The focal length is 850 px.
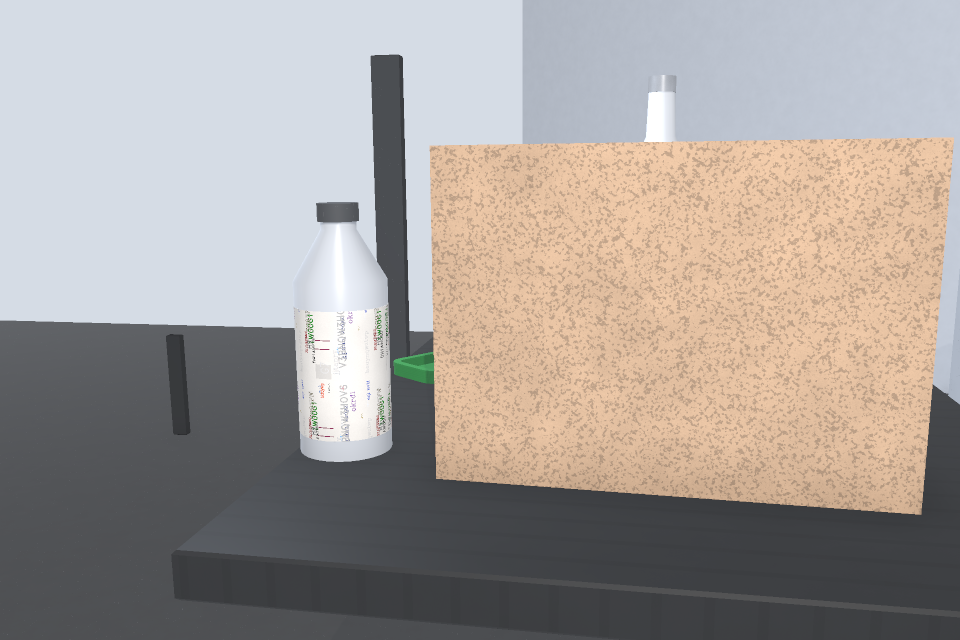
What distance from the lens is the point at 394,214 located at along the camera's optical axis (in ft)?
13.574

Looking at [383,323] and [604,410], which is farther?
[383,323]

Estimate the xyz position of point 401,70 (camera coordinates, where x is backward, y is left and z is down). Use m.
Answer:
(-4.046, 0.373, -1.187)

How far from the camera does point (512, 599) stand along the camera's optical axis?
17.16 inches

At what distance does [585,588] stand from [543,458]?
0.134 m

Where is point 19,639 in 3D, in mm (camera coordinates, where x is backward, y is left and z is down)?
(-1939, 1050, 728)

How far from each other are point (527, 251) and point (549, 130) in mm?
5663

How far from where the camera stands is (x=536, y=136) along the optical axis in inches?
242.12

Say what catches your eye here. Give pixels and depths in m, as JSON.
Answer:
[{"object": "bottle", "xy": [342, 343], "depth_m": 0.593}]

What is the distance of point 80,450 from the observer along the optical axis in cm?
324.2

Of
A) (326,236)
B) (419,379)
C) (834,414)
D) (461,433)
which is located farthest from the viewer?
(419,379)

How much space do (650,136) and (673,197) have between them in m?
0.444

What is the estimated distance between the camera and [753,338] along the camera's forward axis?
0.511 m

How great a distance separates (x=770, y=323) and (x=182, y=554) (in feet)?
1.187

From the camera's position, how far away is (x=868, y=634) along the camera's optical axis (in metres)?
0.405

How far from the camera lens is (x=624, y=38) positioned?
5.337 metres

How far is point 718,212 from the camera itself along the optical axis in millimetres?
502

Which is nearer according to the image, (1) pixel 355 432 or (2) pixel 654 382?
(2) pixel 654 382
